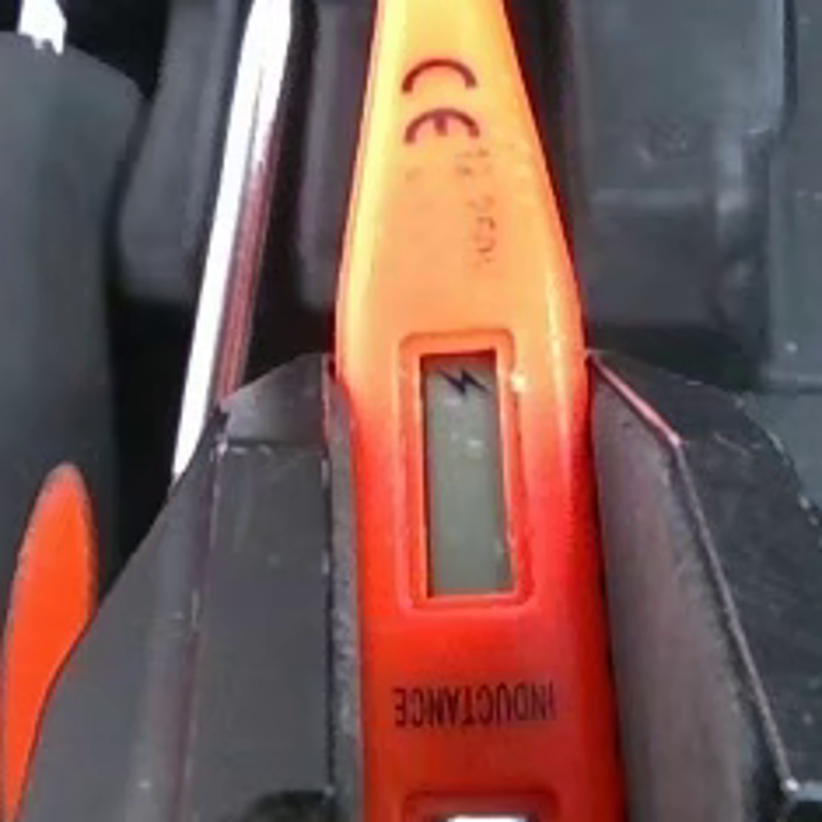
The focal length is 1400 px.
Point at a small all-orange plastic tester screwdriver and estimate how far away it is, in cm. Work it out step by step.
Location: (459, 540)
Opposite edges: (349, 416), (587, 409)
Apparent span = √((587 - 349)² + (416 - 409)²) = 238 px
Actual span ≈ 1.5 cm
Depth = focal length · actual span / apparent span = 1400 · 1.5 / 238 = 8.8 cm
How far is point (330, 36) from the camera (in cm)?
12.1
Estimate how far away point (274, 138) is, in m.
0.121
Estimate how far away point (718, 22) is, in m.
0.114
